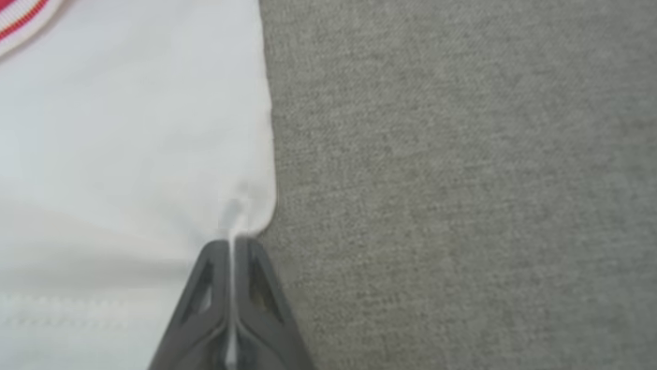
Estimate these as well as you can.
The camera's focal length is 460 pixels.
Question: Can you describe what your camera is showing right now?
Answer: Dark gripper fingers are at the edge of a white piece of fabric lying on a grey woven surface, with a bit of red and white striped trim in the top left corner.

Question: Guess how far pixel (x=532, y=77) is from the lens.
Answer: roughly 11.4 centimeters

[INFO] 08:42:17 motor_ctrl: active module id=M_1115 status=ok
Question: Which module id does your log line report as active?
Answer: The active module id is M_1115.

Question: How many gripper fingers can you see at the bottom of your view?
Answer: Two

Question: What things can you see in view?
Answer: White cloth, gripper fingers, grey woven surface, red-and-white striped trim

